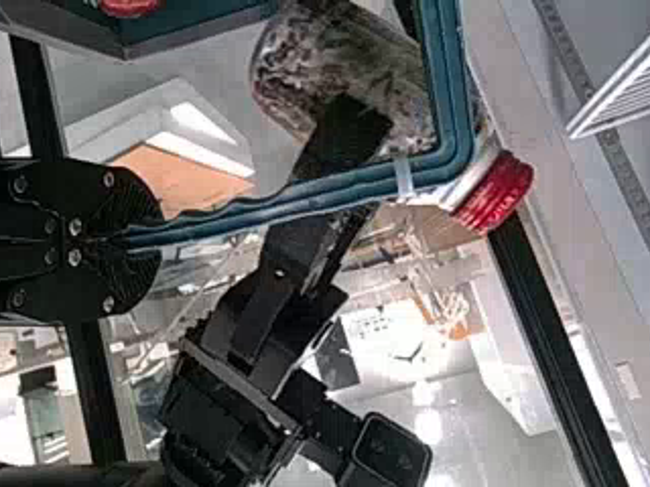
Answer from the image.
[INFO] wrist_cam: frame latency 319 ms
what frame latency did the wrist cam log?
The wrist cam logged a frame latency of 319 ms.
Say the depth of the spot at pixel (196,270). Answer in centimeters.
The spot at pixel (196,270) has a depth from the camera of 63.9 centimeters.
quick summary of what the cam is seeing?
A black robotic gripper is at a clear container with a screw-type lid, with a bent strip from a round black mount crossing in front and a bright, cluttered room behind.
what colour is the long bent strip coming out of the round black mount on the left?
It's a dark teal blue.
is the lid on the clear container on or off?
on, looks closed
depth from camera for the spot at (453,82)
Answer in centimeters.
The spot at (453,82) has a depth from the camera of 14.0 centimeters.
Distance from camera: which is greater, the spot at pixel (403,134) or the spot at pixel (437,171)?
Looking at the spot at pixel (403,134) and the spot at pixel (437,171), the one further back is the spot at pixel (403,134).
